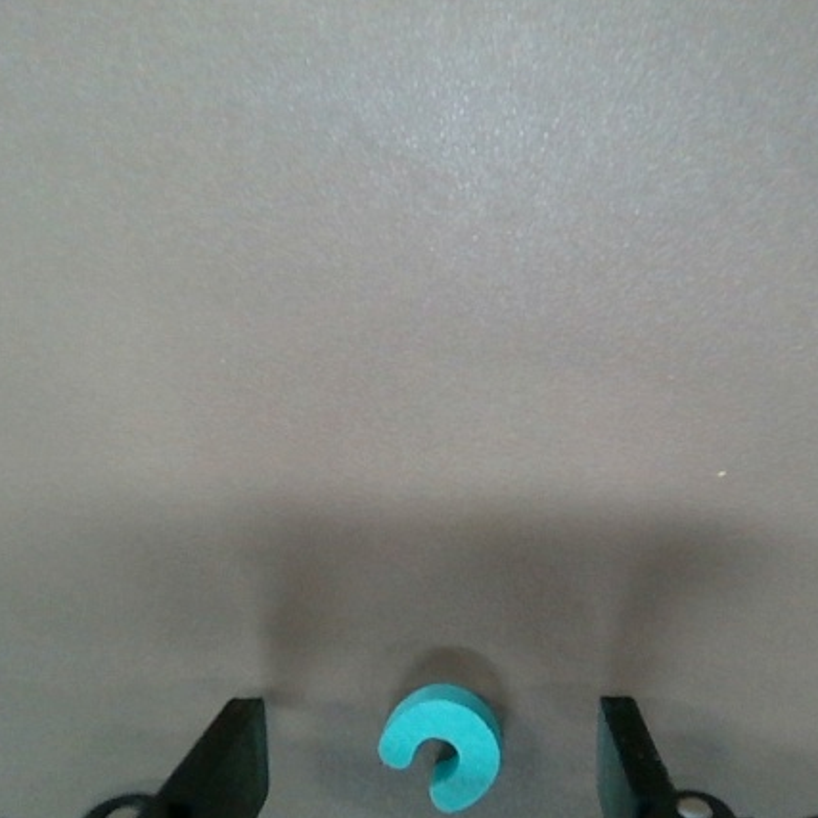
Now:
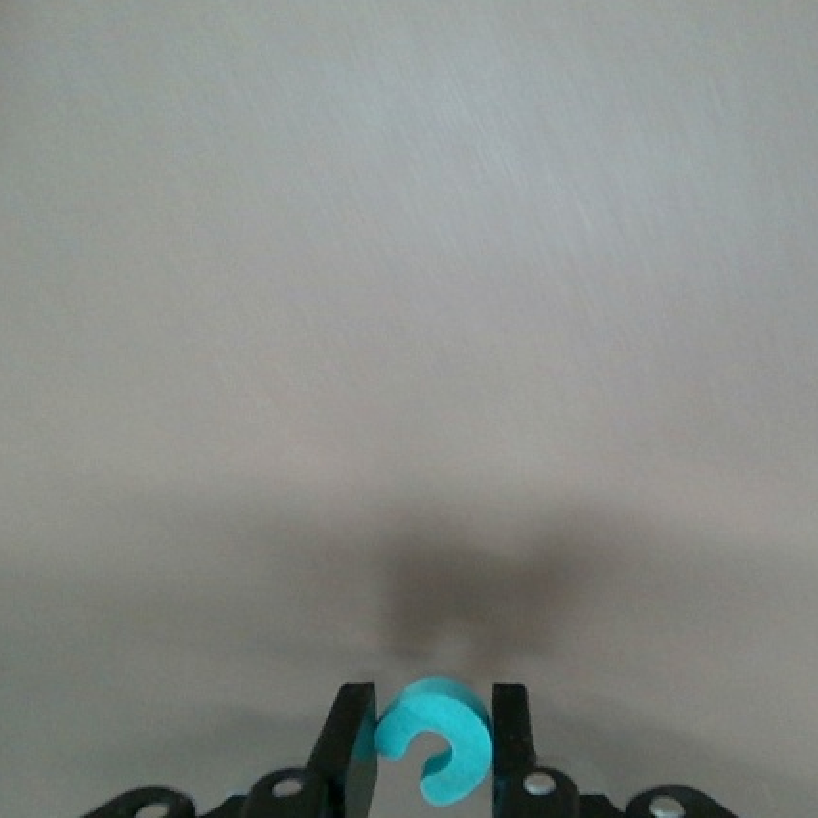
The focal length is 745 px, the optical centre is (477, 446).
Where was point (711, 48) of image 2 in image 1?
out of view
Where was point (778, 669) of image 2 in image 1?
[722, 322]
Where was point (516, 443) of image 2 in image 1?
[384, 71]
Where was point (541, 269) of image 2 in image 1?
out of view
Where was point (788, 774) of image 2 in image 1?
[746, 452]
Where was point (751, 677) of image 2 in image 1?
[691, 334]
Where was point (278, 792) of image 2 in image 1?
on the gripper
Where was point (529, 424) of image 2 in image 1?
[397, 46]
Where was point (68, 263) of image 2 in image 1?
out of view
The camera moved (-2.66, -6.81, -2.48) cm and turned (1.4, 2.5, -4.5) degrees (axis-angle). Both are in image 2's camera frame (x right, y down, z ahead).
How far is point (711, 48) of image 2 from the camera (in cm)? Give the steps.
In image 1: out of view, so can't triangulate
Depth by eye ≈ 15.5 cm
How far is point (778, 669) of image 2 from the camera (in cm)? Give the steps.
In image 1: (722, 322)
Lens distortion: small
Corrected for the turn = (722, 322) rotated by (-1.4, -2.5, 4.5) degrees = (694, 360)
Shift in y = 360 - 669 = -309 px
Pixels from centre = 360 - 446 = -86 px
Depth = (focal length * move down - pixels from centre * move ahead) / shift = (745 * (-6.81) - (-86) * (-2.48)) / (-309) = (-5073.45 - 213.28) / (-309) = -5286.73 / (-309) = 17.1 cm
